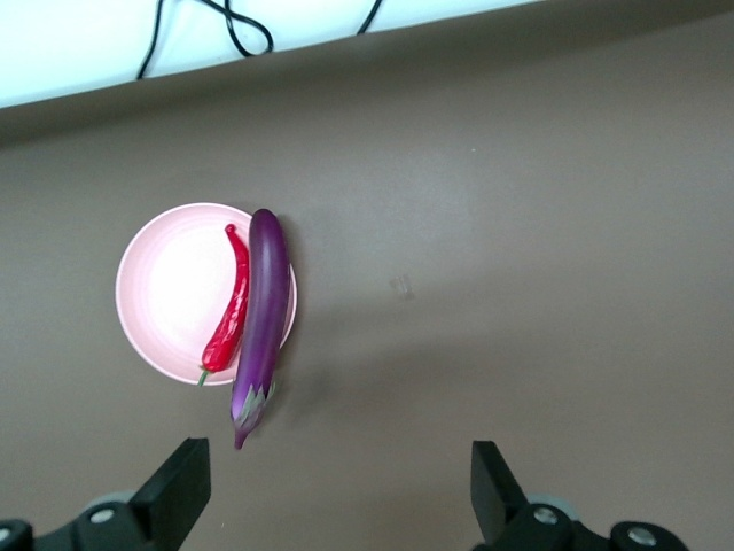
please estimate depth for the spot at pixel (x=173, y=243)
Reply in plain English. Answer: The depth is 49.3 centimeters.
Could you work out the distance between the spot at pixel (x=499, y=147) and the spot at pixel (x=173, y=243)? Reply in plain English. Answer: 37.5 centimeters or so.
I'd like the distance from the camera to the spot at pixel (x=499, y=147). Reply in plain English. Answer: About 48.5 centimeters.
Taking depth into account, what's the distance between the spot at pixel (x=455, y=126) and the spot at pixel (x=631, y=187)? Reply in plain English. Answer: The distance is about 20.4 centimeters.
What's the distance to the spot at pixel (x=48, y=378) from the camera position? Reply in plain English. Answer: Roughly 51.2 centimeters.
Could you estimate how far the spot at pixel (x=455, y=126) is from the camera? Reply in plain English. Answer: Looks like 48.5 centimeters.
How far is the spot at pixel (x=101, y=82) to the spot at pixel (x=48, y=378)? Reply in plain English. Answer: My estimate is 34.4 centimeters.
